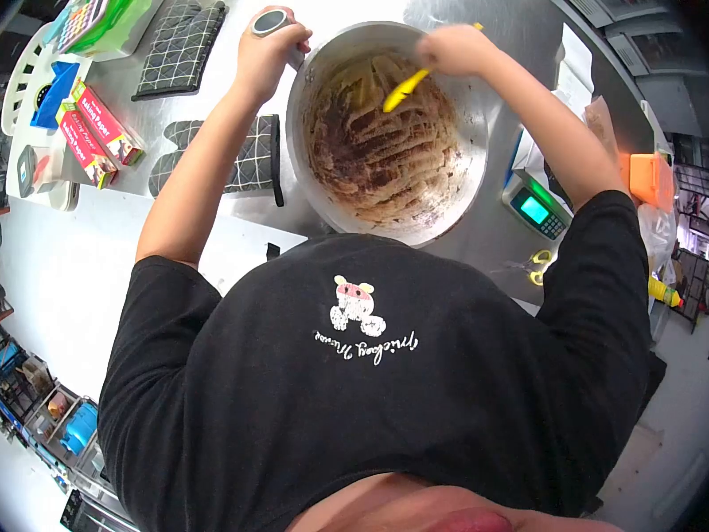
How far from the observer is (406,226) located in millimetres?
459

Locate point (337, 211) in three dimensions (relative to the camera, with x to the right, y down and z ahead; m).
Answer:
(-0.024, -0.078, 0.385)

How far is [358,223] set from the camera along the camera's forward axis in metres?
0.410

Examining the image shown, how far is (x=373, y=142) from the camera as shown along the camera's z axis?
1.442 feet

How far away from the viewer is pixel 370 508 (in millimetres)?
98

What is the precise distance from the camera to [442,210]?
1.564ft

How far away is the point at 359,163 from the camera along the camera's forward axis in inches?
17.41

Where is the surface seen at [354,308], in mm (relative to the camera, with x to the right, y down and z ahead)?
(0, 32, 205)

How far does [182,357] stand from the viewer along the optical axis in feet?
0.493

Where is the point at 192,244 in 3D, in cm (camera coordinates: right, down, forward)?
(-18.2, -2.5, 26.7)

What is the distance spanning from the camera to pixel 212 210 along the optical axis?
0.273m

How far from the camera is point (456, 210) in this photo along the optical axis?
47.1 centimetres

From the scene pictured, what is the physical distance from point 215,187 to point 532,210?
620 millimetres
